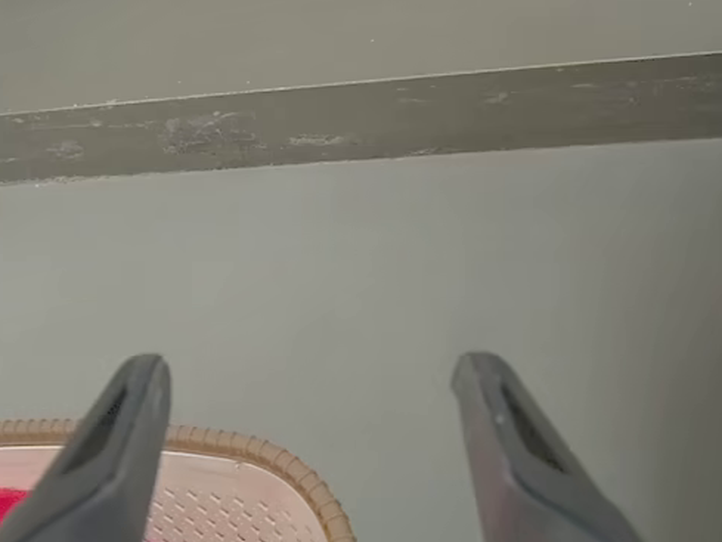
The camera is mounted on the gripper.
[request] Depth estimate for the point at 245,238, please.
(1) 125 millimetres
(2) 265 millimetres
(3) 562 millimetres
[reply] (3)
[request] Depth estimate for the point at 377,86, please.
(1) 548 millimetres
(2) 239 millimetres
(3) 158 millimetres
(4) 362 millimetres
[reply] (1)
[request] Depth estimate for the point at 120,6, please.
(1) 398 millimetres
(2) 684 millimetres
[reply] (2)
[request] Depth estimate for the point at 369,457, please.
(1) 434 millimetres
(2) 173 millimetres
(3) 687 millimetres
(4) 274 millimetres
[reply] (1)
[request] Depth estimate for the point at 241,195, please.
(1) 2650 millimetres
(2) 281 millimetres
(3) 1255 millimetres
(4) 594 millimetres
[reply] (4)
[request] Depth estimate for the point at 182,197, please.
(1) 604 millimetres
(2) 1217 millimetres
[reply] (1)
